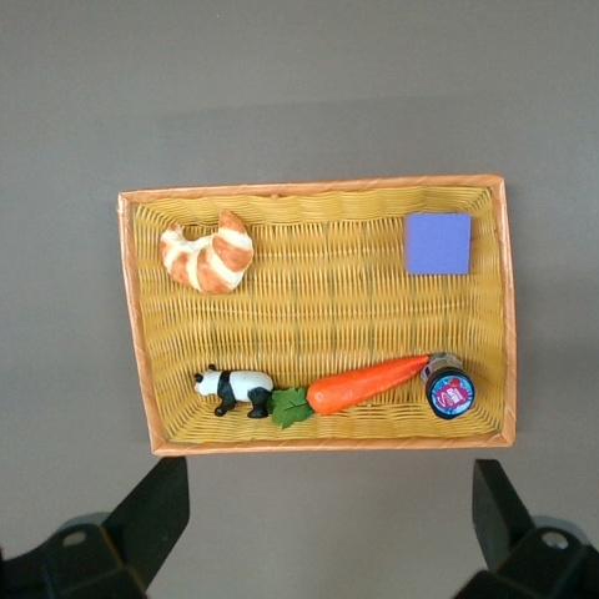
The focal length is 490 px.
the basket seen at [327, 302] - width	27.9 centimeters.
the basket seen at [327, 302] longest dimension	39.8 centimeters.
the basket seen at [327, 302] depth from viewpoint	56.0 centimeters.
